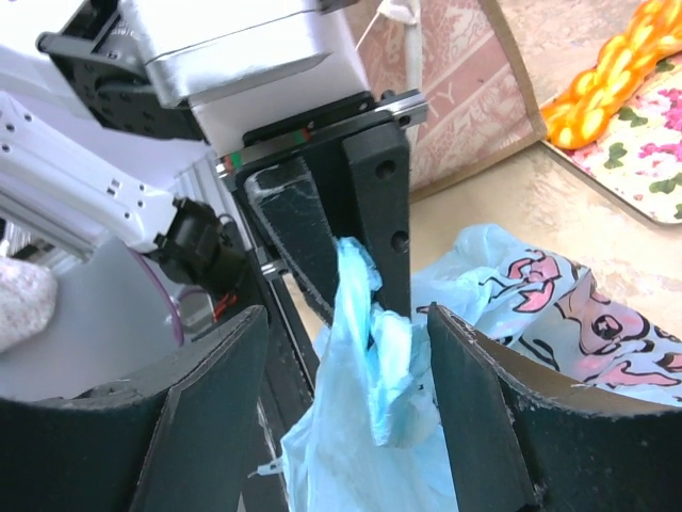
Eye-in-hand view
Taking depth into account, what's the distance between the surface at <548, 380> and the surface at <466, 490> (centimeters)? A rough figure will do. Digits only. 4
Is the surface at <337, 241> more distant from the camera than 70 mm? Yes.
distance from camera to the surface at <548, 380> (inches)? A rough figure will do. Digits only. 3
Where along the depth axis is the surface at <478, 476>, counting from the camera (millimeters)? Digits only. 89
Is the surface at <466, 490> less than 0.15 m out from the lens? Yes.
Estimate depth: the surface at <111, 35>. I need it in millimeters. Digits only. 213
